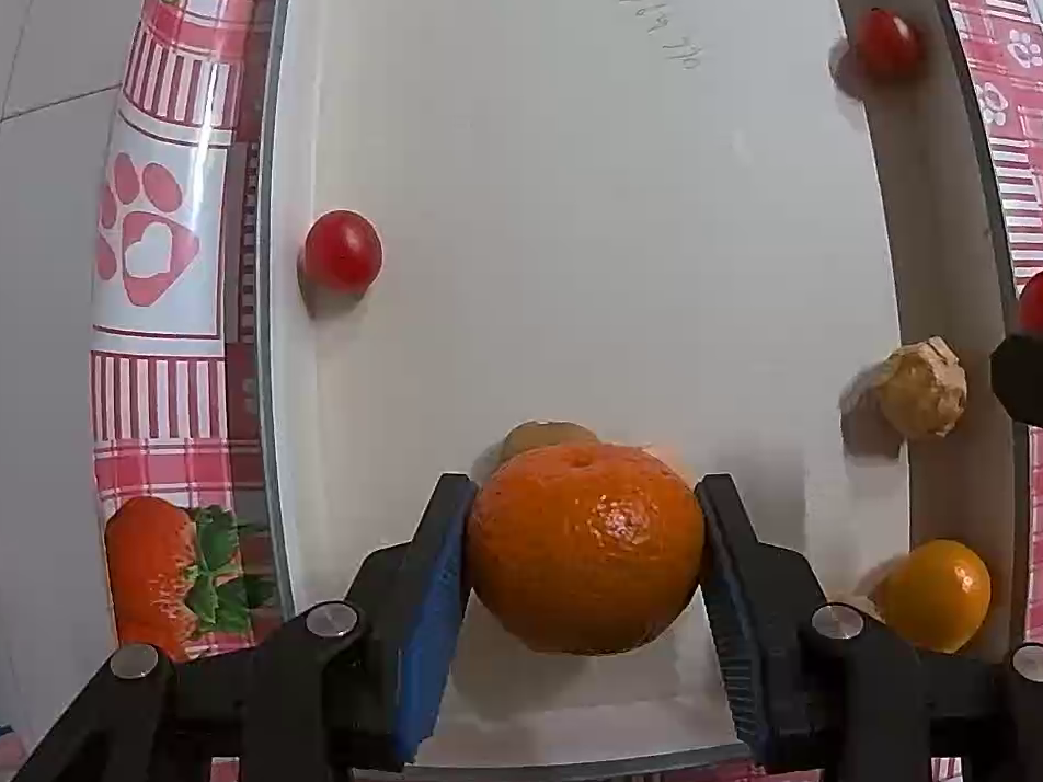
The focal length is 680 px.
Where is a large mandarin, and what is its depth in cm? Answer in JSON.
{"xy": [585, 544], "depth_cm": 9.7}
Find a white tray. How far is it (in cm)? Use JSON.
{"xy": [580, 183], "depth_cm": 20.3}
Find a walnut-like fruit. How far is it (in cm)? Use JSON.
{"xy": [917, 388], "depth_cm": 18.0}
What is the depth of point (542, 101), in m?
0.205
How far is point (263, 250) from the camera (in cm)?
16.4
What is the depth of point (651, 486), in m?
0.105
